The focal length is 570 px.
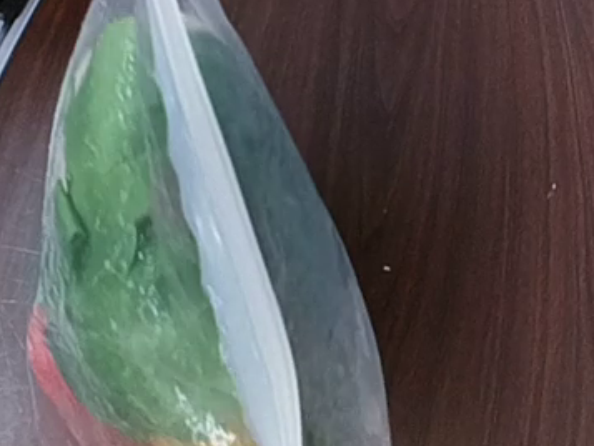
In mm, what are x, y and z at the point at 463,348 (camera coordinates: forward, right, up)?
(346, 106, -81)

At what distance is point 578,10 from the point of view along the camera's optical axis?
0.461 meters

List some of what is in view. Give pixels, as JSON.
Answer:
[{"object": "zipper", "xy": [203, 185]}]

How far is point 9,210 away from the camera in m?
0.327

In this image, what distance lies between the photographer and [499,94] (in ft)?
1.350

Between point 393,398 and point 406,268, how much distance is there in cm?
8.3

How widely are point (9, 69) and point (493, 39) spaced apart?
1.234 feet

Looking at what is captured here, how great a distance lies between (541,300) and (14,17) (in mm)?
432

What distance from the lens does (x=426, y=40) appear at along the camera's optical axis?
416mm

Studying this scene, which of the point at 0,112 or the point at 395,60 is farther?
the point at 395,60

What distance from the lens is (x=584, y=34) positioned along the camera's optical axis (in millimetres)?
452

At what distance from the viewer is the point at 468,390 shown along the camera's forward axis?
1.109 feet

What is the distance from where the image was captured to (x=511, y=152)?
0.397 meters

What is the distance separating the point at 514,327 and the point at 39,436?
308 millimetres

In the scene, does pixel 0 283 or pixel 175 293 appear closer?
pixel 175 293

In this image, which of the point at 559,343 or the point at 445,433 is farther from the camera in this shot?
the point at 559,343

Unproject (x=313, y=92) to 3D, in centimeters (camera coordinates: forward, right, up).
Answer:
(38.5, 1.2, 9.0)

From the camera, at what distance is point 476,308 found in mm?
355
